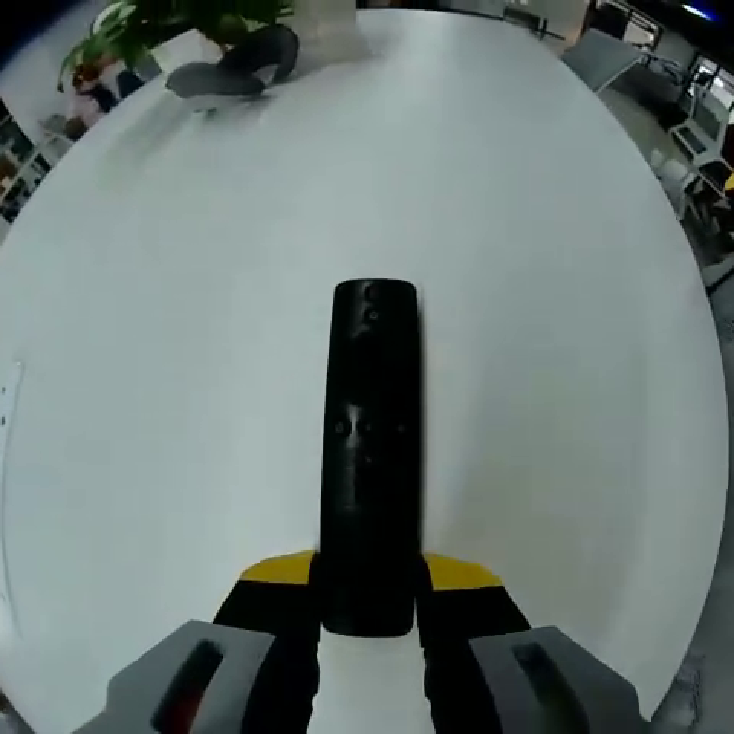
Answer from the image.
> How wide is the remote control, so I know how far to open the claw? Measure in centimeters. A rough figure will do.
4 cm
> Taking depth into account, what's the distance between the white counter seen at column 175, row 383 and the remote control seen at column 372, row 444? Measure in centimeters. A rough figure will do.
12 cm
